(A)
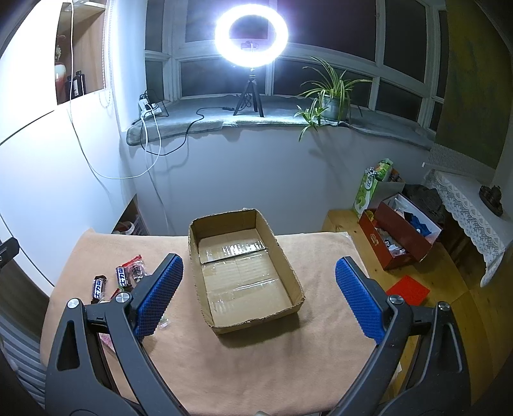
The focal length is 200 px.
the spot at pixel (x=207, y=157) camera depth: 767mm
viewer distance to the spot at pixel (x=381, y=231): 731mm
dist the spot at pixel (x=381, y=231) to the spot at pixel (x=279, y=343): 682mm
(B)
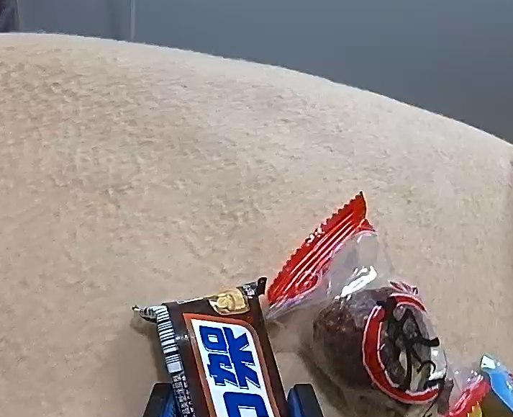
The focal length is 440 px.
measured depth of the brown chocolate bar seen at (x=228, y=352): 108mm
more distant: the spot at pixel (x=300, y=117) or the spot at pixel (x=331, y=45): The spot at pixel (x=331, y=45)
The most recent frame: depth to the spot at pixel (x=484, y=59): 636mm
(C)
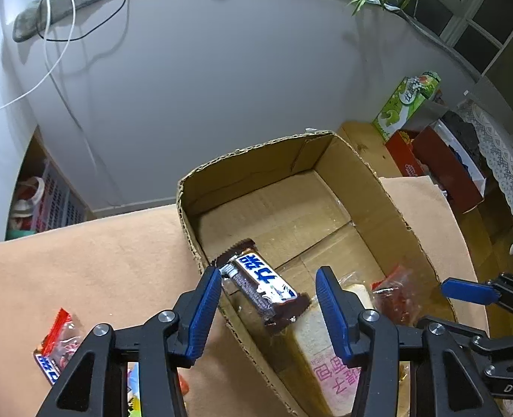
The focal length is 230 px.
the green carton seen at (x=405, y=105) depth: 600mm
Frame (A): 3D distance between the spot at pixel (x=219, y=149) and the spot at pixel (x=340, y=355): 756mm
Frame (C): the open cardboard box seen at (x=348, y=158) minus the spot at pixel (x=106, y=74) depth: -159mm
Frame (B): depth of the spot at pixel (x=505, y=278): 180mm
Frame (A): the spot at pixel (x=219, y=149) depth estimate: 748mm
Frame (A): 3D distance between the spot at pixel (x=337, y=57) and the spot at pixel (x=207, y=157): 1253mm
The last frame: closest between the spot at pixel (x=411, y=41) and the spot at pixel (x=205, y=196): The spot at pixel (x=205, y=196)
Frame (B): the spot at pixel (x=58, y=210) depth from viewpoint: 132mm
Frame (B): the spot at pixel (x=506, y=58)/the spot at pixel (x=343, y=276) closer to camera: The spot at pixel (x=343, y=276)
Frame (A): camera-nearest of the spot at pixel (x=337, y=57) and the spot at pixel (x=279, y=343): The spot at pixel (x=279, y=343)
